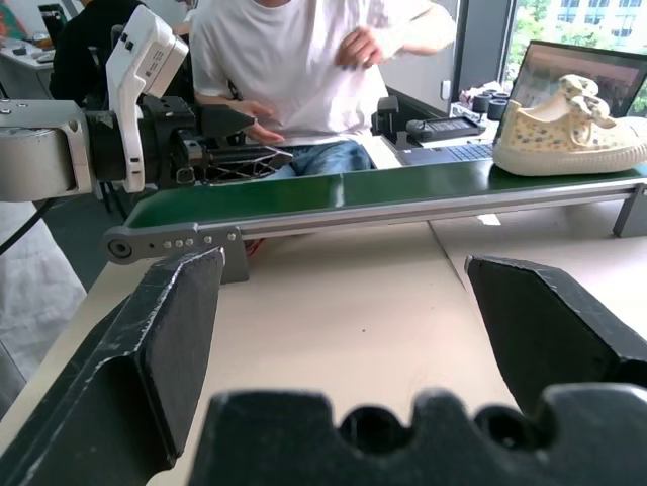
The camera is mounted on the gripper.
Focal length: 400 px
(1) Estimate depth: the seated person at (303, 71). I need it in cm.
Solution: around 92.2 cm
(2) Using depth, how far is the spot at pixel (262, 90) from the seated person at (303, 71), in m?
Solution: around 0.107 m
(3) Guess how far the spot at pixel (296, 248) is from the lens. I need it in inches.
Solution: around 17.1 in
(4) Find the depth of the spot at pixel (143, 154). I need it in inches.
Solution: around 11.3 in
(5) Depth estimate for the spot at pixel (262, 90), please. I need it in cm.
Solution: around 93.8 cm
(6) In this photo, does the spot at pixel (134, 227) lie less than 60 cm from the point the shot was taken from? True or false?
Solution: true
